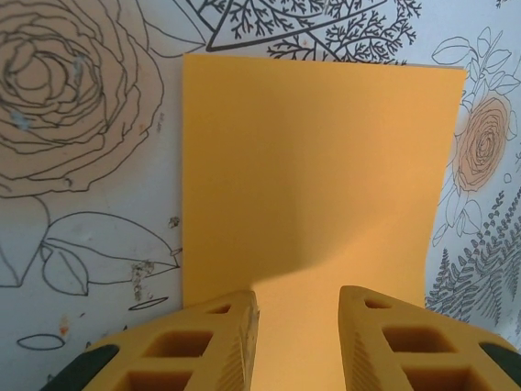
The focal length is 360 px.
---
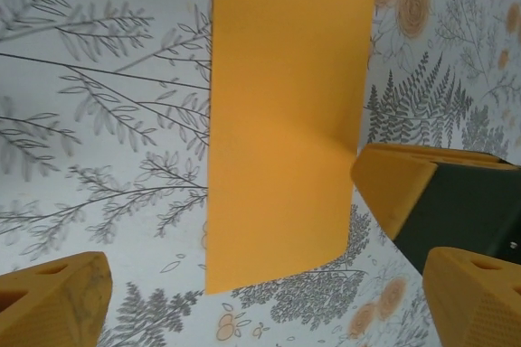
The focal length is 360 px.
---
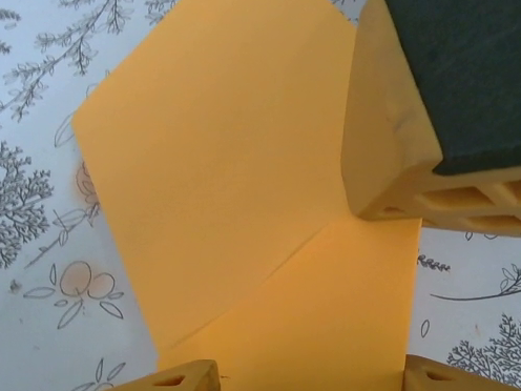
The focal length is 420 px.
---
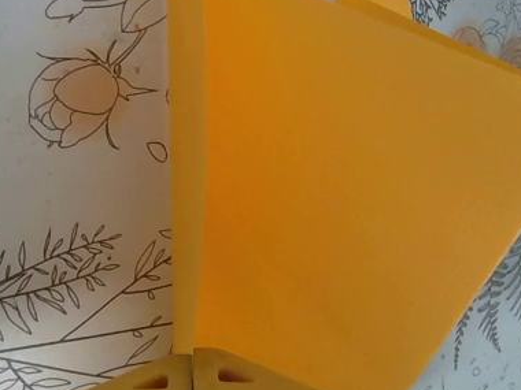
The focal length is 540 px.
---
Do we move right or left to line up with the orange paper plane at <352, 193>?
Right.
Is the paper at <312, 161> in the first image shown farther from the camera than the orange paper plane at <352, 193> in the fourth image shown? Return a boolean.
False
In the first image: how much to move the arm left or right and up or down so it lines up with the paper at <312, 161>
4 mm right; 35 mm up.
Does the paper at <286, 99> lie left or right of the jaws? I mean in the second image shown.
Right.
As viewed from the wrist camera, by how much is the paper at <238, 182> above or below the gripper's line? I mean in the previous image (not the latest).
32 mm up.
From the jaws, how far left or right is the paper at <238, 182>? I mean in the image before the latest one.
19 mm left.
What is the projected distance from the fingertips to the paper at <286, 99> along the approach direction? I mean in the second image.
Roughly 103 mm.
